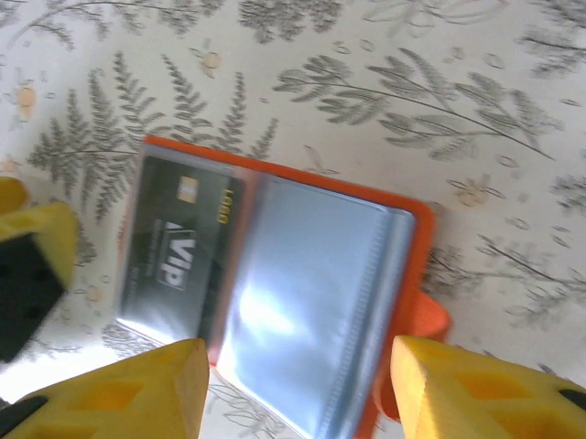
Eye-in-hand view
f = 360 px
Query: At what distance from the camera does the patterned table seen at (514, 81) appear in cm? Return JSON.
Result: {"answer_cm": 12.9}
Query: The card holder seen at (428, 315) vs pixel (146, 267): is the first one nearer the camera? Return JSON.
Result: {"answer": true}
Query: What's the camera depth reading for pixel (59, 278) in cm? Return JSON.
Result: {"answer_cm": 15.9}
Query: Which of pixel (129, 220) and pixel (365, 136) is the camera farther from? Return JSON.
Result: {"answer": "pixel (129, 220)"}
Query: Along the viewing direction, how far away is pixel (182, 198) in cm? Return JSON.
Result: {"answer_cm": 16.6}
Query: what is distance of pixel (228, 16) to the camera
Give it in cm. Return JSON.
Result: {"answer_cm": 16.3}
Query: What distance is pixel (66, 323) from the camera at in cm? Return JSON.
Result: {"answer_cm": 21.1}
Query: Between the patterned table seen at (514, 81) and the card holder seen at (428, 315), how far is it in cm? Return JSON.
Result: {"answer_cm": 9.2}
